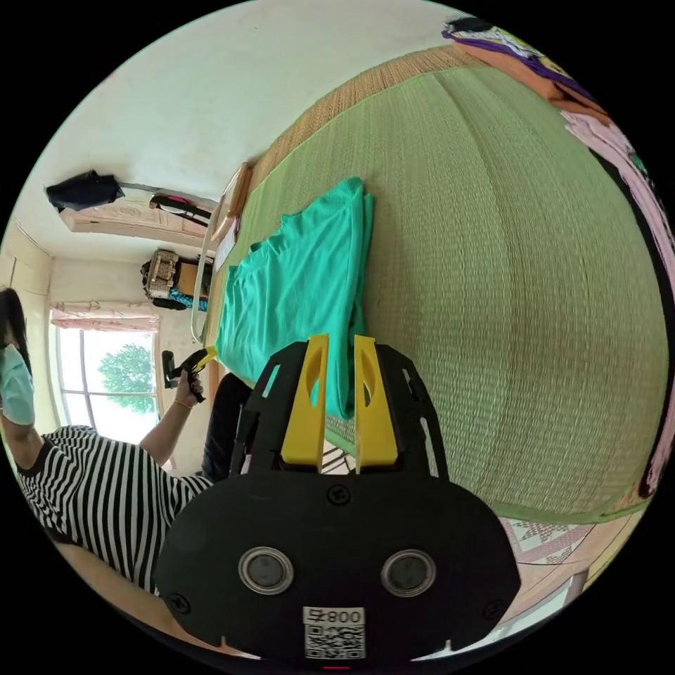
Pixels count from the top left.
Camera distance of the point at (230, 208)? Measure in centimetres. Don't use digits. seventy-four centimetres
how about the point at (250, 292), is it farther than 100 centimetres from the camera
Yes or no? no
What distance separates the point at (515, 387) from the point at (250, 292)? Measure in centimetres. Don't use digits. sixty-two centimetres
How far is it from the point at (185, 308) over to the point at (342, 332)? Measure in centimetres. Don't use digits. three hundred thirty-four centimetres
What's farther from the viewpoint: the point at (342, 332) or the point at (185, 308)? the point at (185, 308)
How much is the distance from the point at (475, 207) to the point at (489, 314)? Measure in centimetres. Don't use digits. thirteen centimetres
